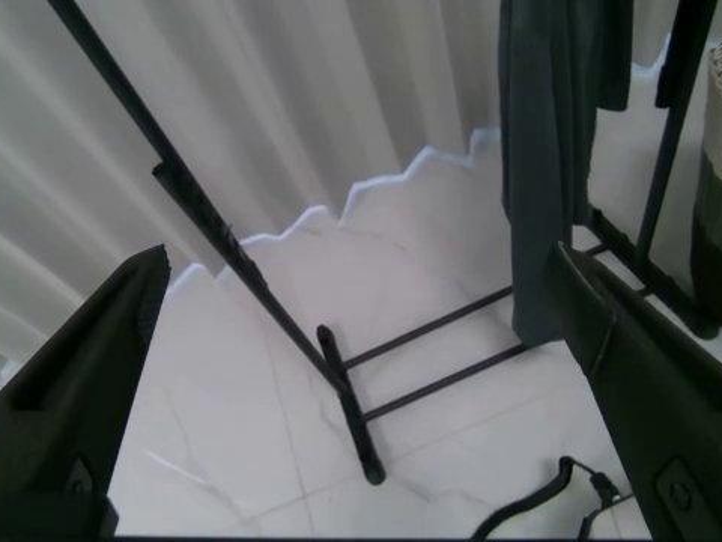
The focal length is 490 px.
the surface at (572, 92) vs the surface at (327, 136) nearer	the surface at (572, 92)
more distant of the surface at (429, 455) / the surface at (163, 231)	the surface at (163, 231)
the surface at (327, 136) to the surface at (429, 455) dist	33.7 inches
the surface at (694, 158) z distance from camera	49.7 inches
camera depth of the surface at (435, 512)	37.1 inches
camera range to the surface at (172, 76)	42.5 inches
